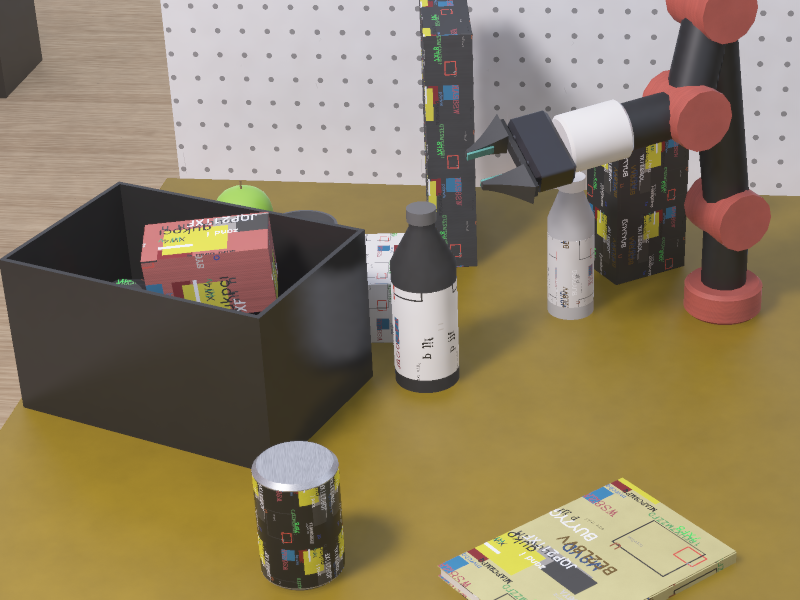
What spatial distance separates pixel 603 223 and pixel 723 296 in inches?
6.78

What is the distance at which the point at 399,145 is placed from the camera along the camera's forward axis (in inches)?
90.55

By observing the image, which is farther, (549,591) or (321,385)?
(321,385)

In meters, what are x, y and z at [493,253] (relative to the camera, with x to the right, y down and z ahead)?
(0.110, -0.055, 2.044)

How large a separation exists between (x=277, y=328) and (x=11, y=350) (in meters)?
2.005

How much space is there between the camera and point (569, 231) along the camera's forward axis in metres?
1.844

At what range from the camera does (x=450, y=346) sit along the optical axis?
5.769 ft

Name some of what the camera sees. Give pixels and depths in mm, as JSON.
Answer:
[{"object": "box", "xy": [449, 122], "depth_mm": 1930}]

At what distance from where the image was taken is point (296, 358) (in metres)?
1.649

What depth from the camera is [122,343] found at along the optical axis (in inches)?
65.72

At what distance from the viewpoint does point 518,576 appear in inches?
58.25

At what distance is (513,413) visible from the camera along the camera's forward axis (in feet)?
5.679

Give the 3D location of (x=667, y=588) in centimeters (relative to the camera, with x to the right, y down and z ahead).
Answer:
(22.5, 24.3, 145.8)

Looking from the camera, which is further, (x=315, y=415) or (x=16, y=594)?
(x=315, y=415)

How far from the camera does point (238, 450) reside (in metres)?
1.659

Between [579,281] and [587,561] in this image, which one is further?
[579,281]

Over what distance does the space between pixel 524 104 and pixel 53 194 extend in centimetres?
215.6

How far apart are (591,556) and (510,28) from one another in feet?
2.950
